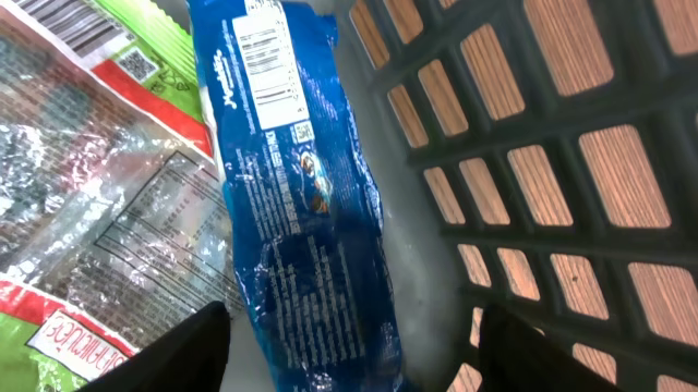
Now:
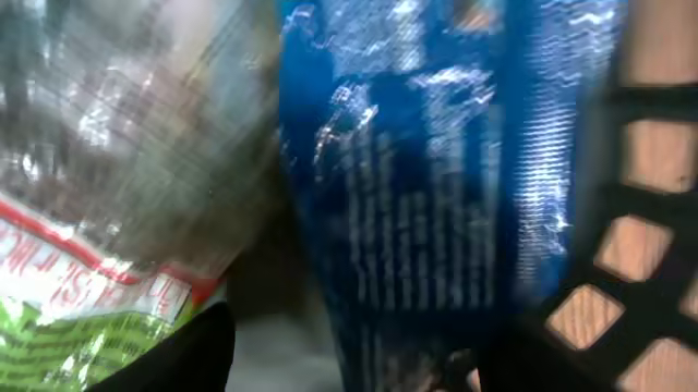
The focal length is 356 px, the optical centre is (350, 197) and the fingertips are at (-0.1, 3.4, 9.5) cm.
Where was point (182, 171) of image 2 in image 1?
[181, 295]
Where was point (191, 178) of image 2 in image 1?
[186, 300]
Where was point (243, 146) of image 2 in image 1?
[216, 279]
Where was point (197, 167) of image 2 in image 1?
[189, 292]
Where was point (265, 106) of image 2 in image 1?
[227, 256]
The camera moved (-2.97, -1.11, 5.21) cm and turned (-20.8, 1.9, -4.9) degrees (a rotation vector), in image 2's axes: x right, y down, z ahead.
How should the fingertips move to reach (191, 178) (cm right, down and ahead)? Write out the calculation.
Match in image 1: (186, 300)
Lens distortion: small, but the shift is too small to rely on once the turn is undone
Estimated depth ~ 7.8 cm
Right of the camera = (x - centre x) * depth / focal length = (191 - 350) * 7.8 / 356 = -3.5 cm
Down from the camera = (y - centre y) * depth / focal length = (178 - 197) * 7.8 / 356 = -0.4 cm
Offset = (right, down, depth) - fingertips = (-3.5, -0.4, 7.8) - (-0.1, 3.4, 9.5) = (-3.4, -3.8, -1.7) cm
Would the fingertips close on that exact spot? no
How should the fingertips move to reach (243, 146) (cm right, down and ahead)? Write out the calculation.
Match in image 1: (216, 279)
Lens distortion: small
Corrected for the turn = (216, 279) rotated by (20.8, -1.9, 4.9) degrees = (203, 136)
Parallax in x = 203 - 243 = -40 px
Pixels from centre = 203 - 350 = -147 px
Depth = (focal length * move right - pixels from centre * move ahead) / parallax = (356 * (-2.97) - (-147) * 5.21) / (-40) = (-1057.32 - (-765.87)) / (-40) = -291.45 / (-40) = 7.3 cm
Right of the camera = (x - centre x) * depth / focal length = (243 - 350) * 7.3 / 356 = -2.2 cm
Down from the camera = (y - centre y) * depth / focal length = (146 - 197) * 7.3 / 356 = -1.0 cm
Offset = (right, down, depth) - fingertips = (-2.2, -1.0, 7.3) - (-0.1, 3.4, 9.5) = (-2.1, -4.4, -2.2) cm
Would the fingertips close on that exact spot? no
